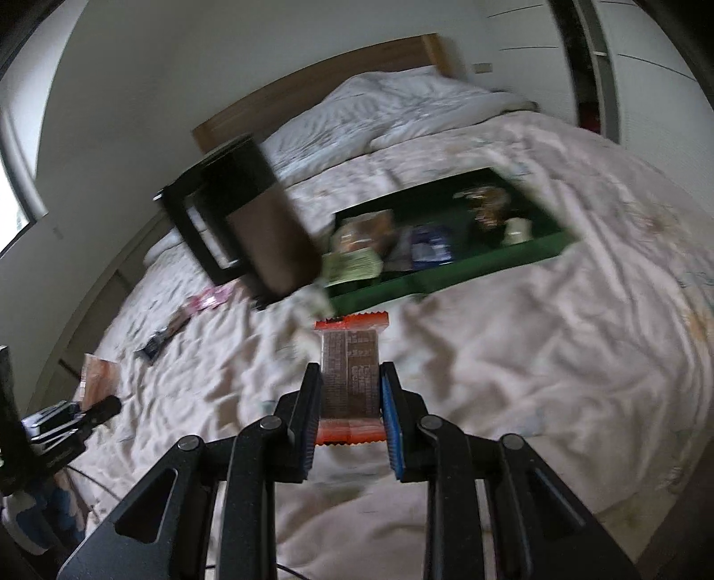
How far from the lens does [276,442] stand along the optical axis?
71 millimetres

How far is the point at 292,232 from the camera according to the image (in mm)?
381

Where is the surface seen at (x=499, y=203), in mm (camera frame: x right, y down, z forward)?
(201, -129, 313)

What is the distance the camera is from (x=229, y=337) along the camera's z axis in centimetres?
37.5

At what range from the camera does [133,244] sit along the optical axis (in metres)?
1.350

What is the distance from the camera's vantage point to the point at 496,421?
17.8cm

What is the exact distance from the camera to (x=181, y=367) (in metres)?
0.368

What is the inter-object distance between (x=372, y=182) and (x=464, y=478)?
60.8cm

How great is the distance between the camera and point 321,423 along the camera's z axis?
0.333 feet

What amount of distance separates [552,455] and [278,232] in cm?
39.2

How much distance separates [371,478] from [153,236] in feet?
6.656

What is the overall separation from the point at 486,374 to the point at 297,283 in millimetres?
290

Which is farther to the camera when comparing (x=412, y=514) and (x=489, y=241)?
(x=489, y=241)

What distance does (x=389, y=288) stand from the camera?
0.298 m

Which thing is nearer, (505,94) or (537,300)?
(537,300)

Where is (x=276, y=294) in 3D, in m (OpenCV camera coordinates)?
(-0.108, -0.007, 0.399)

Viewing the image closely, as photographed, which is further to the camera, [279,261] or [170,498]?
[279,261]

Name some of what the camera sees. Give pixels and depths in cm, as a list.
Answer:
- orange-edged wafer bar (351, 375): 11.0 cm
